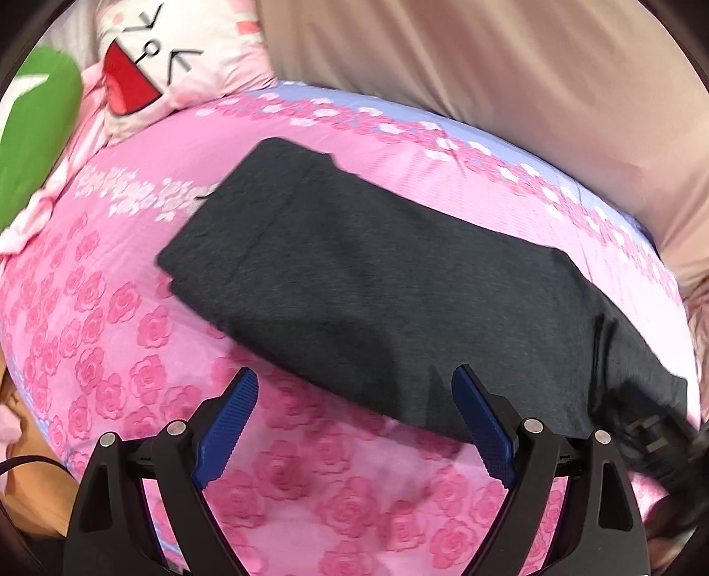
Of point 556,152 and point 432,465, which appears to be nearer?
point 432,465

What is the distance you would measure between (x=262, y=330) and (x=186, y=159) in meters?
0.26

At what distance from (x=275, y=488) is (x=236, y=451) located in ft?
0.10

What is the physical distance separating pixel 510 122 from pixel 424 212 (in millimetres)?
365

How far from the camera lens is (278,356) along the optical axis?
5.91 inches

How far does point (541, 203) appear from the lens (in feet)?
1.06

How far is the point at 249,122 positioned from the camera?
1.052 feet

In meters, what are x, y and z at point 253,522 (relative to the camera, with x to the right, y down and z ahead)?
(-0.055, 0.120, 0.101)

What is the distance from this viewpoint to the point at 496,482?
129 millimetres

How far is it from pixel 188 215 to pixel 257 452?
0.668ft

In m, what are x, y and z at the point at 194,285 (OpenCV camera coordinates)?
(-0.103, -0.007, 0.154)

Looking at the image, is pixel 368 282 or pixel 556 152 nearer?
pixel 368 282

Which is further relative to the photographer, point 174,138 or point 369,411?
point 174,138

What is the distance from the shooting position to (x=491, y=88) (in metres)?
0.32

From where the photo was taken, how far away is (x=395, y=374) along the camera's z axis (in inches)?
6.03

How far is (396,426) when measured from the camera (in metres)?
0.14

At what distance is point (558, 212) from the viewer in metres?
0.32
